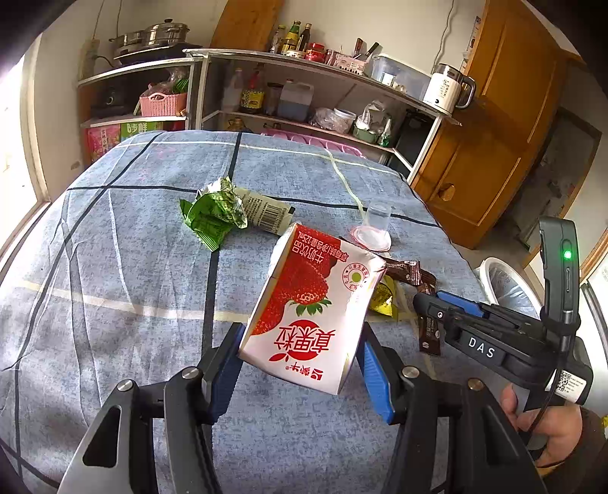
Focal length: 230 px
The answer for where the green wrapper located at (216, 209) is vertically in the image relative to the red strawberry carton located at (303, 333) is up.
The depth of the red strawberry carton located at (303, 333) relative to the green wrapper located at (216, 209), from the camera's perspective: closer.
